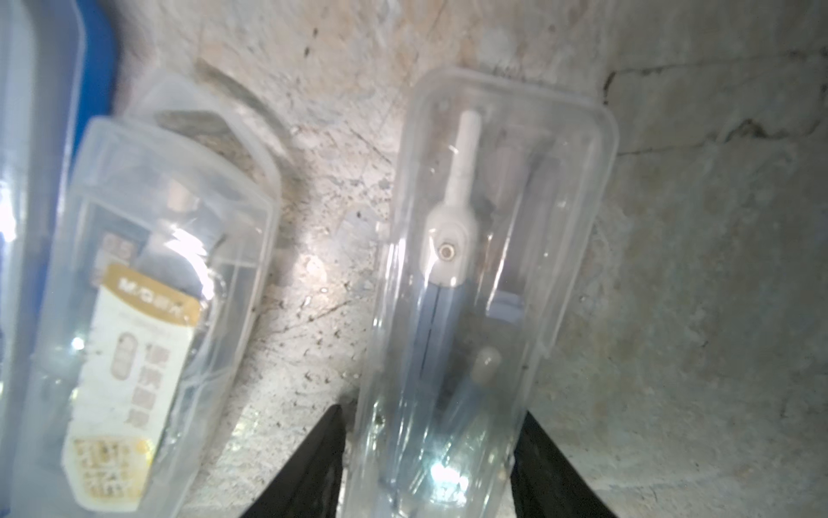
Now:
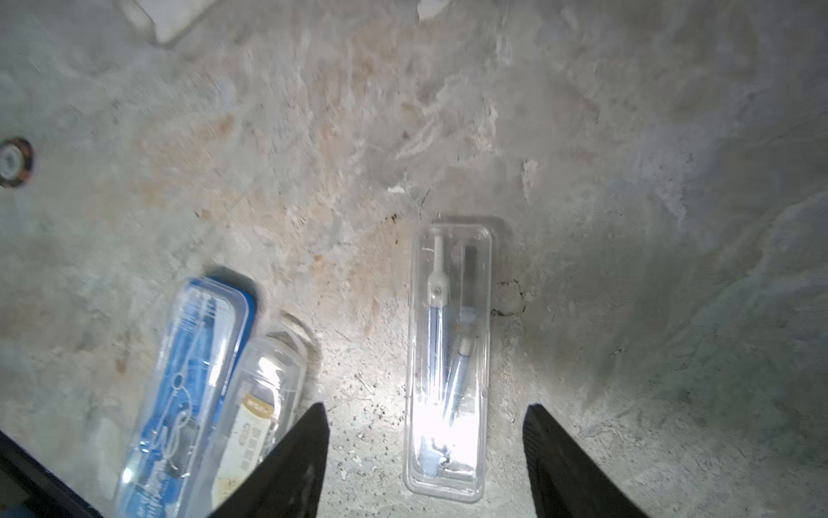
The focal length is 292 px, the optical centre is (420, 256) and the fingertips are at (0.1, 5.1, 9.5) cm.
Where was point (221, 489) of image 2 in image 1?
[84, 459]
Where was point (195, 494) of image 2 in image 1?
[24, 466]
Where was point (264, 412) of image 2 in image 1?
[172, 310]
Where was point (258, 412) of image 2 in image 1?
[155, 310]
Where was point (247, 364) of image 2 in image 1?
[113, 190]
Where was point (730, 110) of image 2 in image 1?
out of view
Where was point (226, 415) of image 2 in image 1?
[69, 309]
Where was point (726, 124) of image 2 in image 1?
out of view
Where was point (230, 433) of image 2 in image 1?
[81, 350]
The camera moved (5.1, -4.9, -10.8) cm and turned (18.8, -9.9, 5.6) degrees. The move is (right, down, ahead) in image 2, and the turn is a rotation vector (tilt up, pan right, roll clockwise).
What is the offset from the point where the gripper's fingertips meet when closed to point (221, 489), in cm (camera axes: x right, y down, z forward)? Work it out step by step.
In image 1: (84, 459)
Lens distortion: small
With the camera's turn undone = (84, 459) rotated by (-18.8, 9.9, -5.6) degrees = (122, 624)
Parallax in y = 624 − 489 = 135 px
Pixels from centre = 624 − 256 = 368 px
Depth = (focal length × move down − pixels from centre × move ahead) ÷ parallax = (292 × (-4.9) − 368 × (-10.8)) ÷ 135 = (-1430.8 − (-3974.4)) ÷ 135 = 2543.6 ÷ 135 = 18.8 cm
Right of the camera ≈ -13.0 cm
Down from the camera ≈ 14.0 cm
From the fingertips = (right, down, depth) − fingertips = (-13.0, 14.0, 18.8) − (0.1, 5.1, 9.5) = (-13.1, 8.9, 9.3) cm
Between the fingers? no
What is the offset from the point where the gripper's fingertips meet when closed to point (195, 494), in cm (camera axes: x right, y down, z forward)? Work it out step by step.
In image 1: (24, 466)
Lens distortion: small
With the camera's turn undone = (24, 466) rotated by (-18.8, 9.9, -5.6) degrees = (65, 630)
Parallax in y = 630 − 494 = 136 px
Pixels from centre = 630 − 256 = 374 px
Depth = (focal length × move down − pixels from centre × move ahead) ÷ parallax = (292 × (-4.9) − 374 × (-10.8)) ÷ 136 = (-1430.8 − (-4039.2)) ÷ 136 = 2608.4 ÷ 136 = 19.2 cm
Right of the camera ≈ -14.9 cm
Down from the camera ≈ 14.7 cm
From the fingertips = (right, down, depth) − fingertips = (-14.9, 14.7, 19.2) − (0.1, 5.1, 9.5) = (-15.0, 9.6, 9.7) cm
Between the fingers? no
